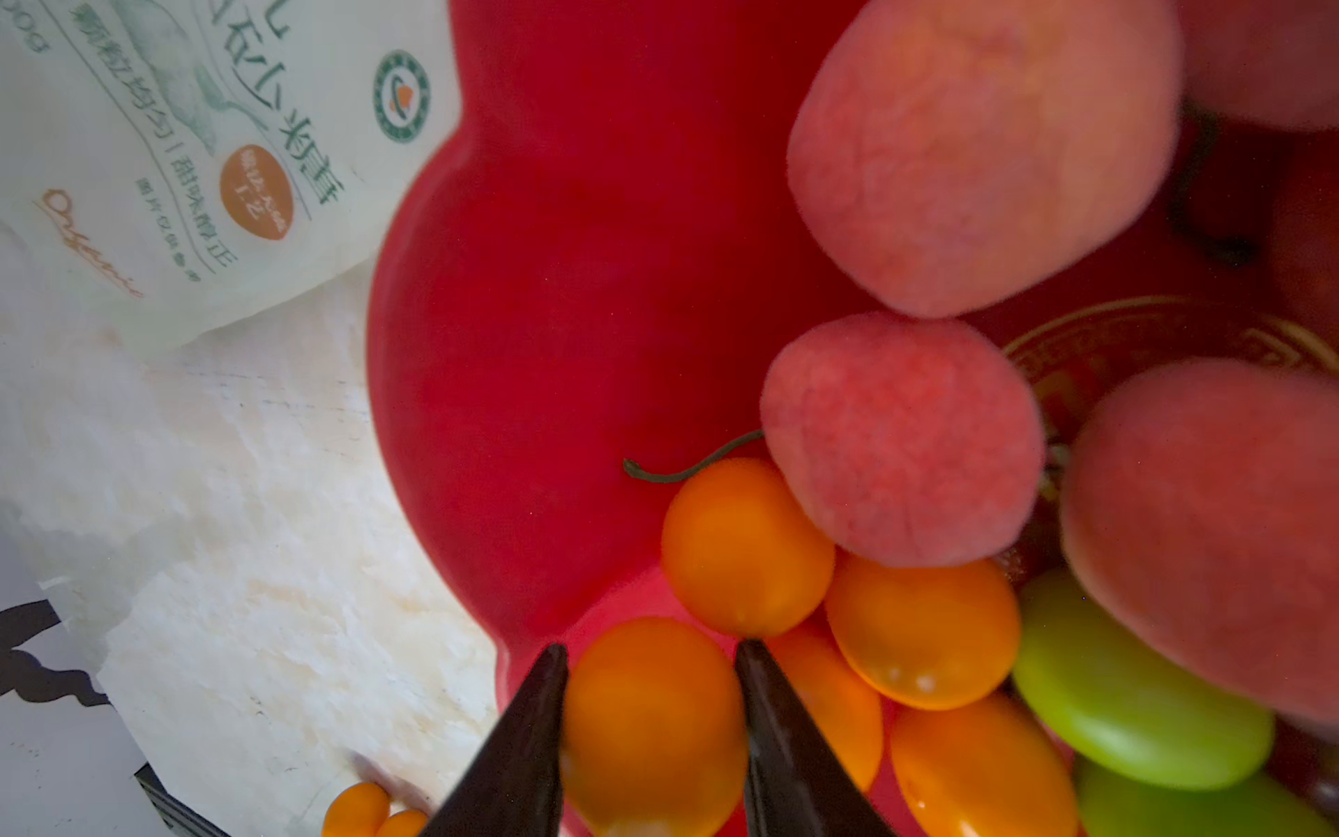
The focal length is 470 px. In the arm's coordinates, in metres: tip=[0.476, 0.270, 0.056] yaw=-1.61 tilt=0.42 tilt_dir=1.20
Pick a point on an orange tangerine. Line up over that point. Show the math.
Orange tangerine: at (653, 724)
Going straight down, the gripper lands at: (647, 668)
Error right in the picture: about 0.010 m
Error up in the picture: about 0.012 m, ignoring height (the point only appears below the landing spot because of the viewpoint)
Picture right, in the arm's axes = (cos(yaw), sin(yaw)) = (cos(-1.61), sin(-1.61)) = (-0.039, -0.999)
Picture up, in the arm's axes = (-sin(yaw), cos(yaw)) = (0.999, -0.039)
Move = error right * picture right + error up * picture up = 0.010 * (-0.039, -0.999) + 0.012 * (0.999, -0.039) = (0.012, -0.010) m
Target = tip + move = (0.476, 0.270) + (0.012, -0.010) = (0.488, 0.260) m
Length of the move = sqrt(0.012^2 + (-0.010)^2) = 0.016 m
Already lined up (within 0.02 m)? 0.016 < 0.02, so yes
